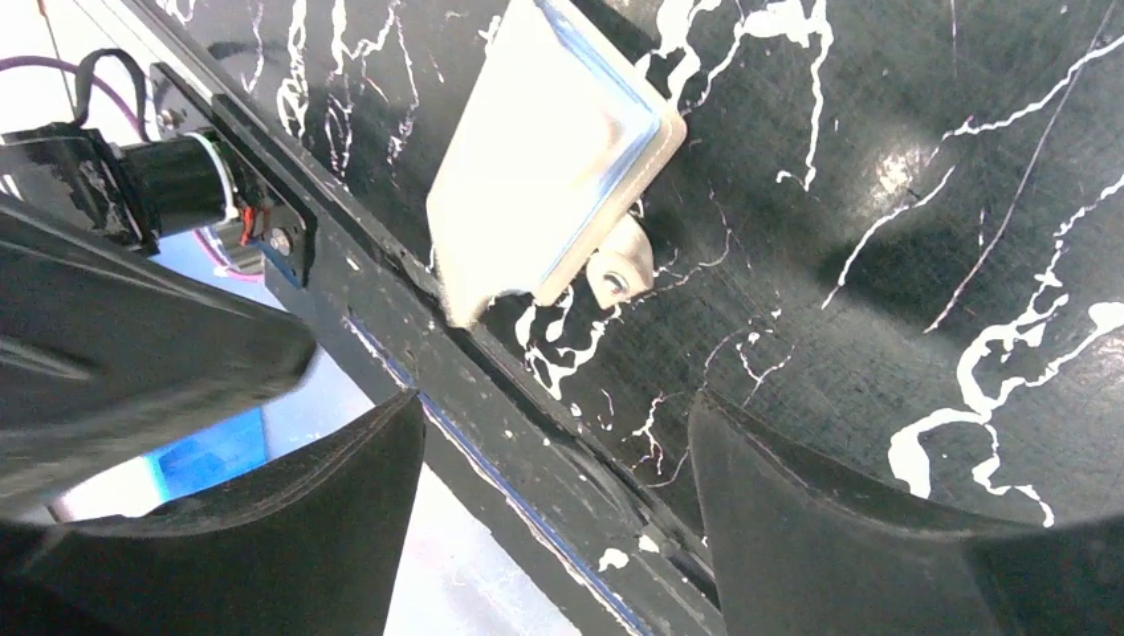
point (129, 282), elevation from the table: 155 mm.
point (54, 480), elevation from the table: 179 mm.
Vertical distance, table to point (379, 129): 0 mm.
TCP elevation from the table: 88 mm.
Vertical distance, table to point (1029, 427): 0 mm.
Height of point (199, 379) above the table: 155 mm.
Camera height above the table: 181 mm.
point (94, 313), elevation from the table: 162 mm.
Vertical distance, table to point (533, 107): 25 mm.
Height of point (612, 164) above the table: 22 mm.
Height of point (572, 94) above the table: 23 mm.
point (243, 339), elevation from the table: 146 mm.
